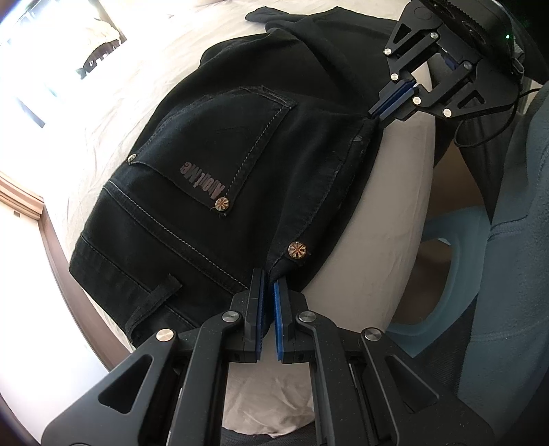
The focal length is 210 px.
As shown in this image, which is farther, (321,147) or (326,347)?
(321,147)

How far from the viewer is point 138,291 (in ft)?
0.41

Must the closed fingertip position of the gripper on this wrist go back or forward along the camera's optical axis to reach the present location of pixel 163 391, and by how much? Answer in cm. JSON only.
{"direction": "back", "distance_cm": 8.8}

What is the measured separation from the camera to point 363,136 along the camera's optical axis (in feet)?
0.49

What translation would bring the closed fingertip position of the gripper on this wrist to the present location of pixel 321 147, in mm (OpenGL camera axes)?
(38, 89, -17)

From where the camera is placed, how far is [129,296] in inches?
4.84

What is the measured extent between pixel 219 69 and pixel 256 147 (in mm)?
119

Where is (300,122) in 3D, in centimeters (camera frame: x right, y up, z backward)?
(2.4, 7.8, -15.4)

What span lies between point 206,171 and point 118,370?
130 millimetres

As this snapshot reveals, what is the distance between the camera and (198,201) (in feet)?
0.45

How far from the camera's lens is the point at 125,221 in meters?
0.13

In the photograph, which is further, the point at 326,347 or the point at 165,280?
the point at 165,280

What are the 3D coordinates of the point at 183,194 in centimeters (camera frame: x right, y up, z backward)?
(-6.0, 1.9, -13.8)

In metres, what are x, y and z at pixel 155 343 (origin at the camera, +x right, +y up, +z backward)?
(-0.039, -0.042, -0.057)

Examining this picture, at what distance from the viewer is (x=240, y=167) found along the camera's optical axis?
0.480ft

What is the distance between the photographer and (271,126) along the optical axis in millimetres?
154

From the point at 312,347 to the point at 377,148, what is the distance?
15.8 centimetres

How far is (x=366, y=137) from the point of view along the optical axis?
150 mm

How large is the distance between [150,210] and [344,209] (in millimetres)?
137

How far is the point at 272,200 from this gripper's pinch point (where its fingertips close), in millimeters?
52

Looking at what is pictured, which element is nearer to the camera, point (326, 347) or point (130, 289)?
point (326, 347)

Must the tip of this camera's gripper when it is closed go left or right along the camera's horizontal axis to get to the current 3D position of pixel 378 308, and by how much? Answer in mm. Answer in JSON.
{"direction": "right", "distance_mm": 76}

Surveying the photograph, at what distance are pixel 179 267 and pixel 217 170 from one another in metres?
0.07

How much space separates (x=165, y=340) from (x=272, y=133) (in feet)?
0.49

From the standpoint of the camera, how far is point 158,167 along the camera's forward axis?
0.14m
